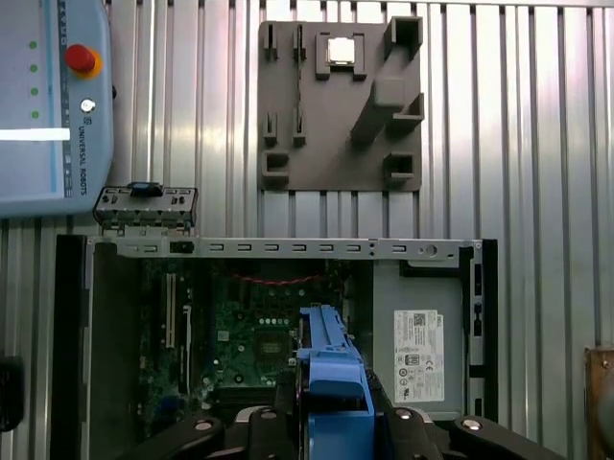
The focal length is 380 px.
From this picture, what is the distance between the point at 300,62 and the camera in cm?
47.7

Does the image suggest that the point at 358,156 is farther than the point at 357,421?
Yes

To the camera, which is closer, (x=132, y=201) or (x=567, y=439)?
(x=132, y=201)

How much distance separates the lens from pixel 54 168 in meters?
0.438

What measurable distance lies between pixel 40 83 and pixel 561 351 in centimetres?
72.0

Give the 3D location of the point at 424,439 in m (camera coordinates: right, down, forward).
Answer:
(0.030, 0.053, 0.096)

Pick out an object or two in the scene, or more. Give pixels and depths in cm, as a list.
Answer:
- teach pendant (48,106): 44.0 cm
- power supply (417,339): 32.2 cm
- blue rail (331,359): 12.9 cm
- motherboard (250,331): 45.8 cm
- processor chip (341,50): 46.8 cm

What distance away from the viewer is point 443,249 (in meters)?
0.310

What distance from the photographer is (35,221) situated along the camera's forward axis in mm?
469

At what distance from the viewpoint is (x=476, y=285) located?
0.315m

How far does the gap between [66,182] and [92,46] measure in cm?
16.2

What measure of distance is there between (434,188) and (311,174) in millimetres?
158

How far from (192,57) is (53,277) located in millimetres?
327

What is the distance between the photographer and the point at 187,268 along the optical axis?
1.493 feet

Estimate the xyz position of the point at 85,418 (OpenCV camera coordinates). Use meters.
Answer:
(-0.178, 0.148, 0.302)

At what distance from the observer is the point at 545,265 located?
48.4 centimetres

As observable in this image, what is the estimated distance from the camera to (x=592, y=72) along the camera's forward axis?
1.634 ft

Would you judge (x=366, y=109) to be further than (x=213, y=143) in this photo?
No
